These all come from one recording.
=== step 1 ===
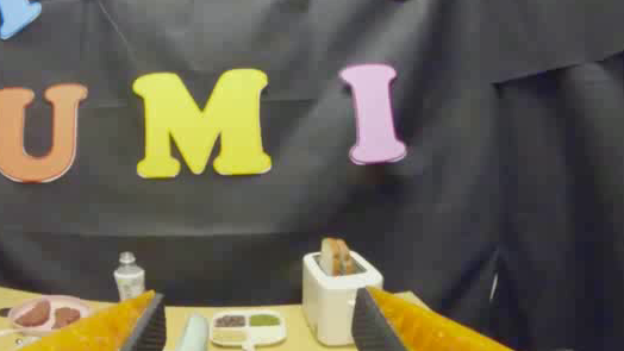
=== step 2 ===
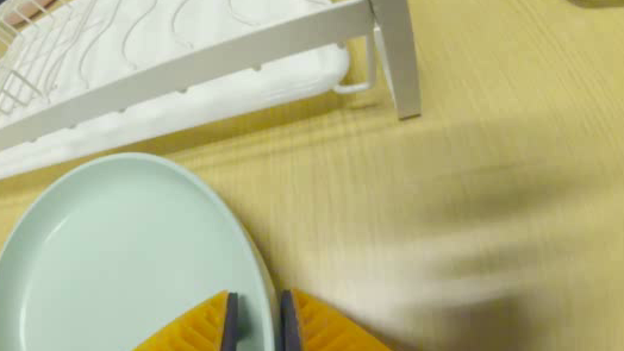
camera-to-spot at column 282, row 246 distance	16 cm
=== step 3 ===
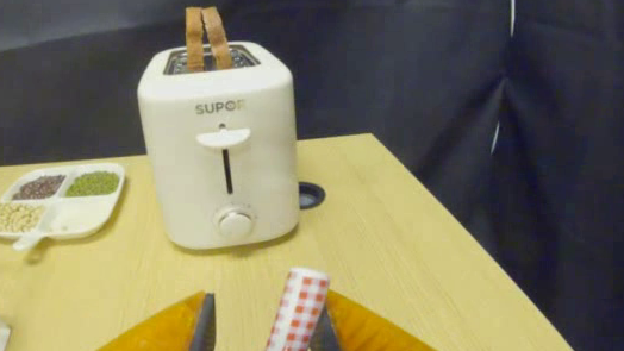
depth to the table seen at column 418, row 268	32 cm
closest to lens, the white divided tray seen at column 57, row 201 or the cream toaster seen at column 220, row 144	The cream toaster
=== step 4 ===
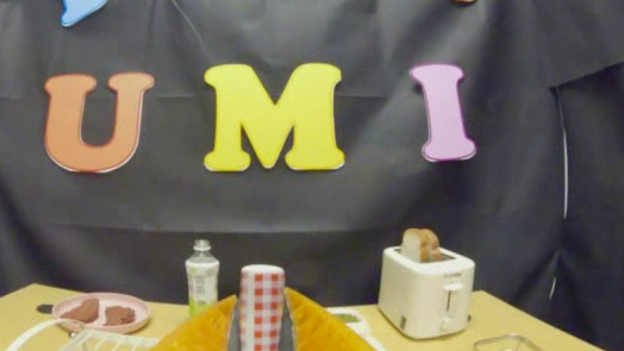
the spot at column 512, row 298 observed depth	99 cm
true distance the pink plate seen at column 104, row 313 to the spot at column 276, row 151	59 cm
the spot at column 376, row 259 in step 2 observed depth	14 cm
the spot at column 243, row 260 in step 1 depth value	97 cm
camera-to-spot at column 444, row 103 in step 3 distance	68 cm
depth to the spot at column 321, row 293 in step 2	14 cm
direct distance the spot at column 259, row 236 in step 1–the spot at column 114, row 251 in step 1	38 cm
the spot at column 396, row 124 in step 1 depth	104 cm
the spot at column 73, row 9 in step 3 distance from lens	45 cm
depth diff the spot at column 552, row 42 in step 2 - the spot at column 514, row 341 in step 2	5 cm
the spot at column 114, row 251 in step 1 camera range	89 cm
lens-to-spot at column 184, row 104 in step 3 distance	25 cm
